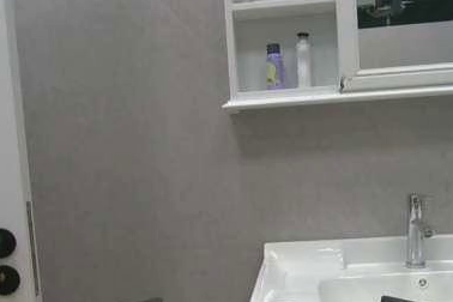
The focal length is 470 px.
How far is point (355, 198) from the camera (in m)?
1.29
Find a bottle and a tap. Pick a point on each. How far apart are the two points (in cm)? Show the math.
Bottle: at (275, 62), depth ~ 120.6 cm
Tap: at (418, 230), depth ~ 119.9 cm
Gap across the image ~ 56.4 cm
Depth gap = 120.6 - 119.9 = 0.7 cm
Straight-line distance = sqrt(gap across the image**2 + depth gap**2) = sqrt(56.4**2 + 0.7**2) = 56.4 cm
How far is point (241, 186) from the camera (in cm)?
132.3
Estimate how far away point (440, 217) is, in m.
1.27
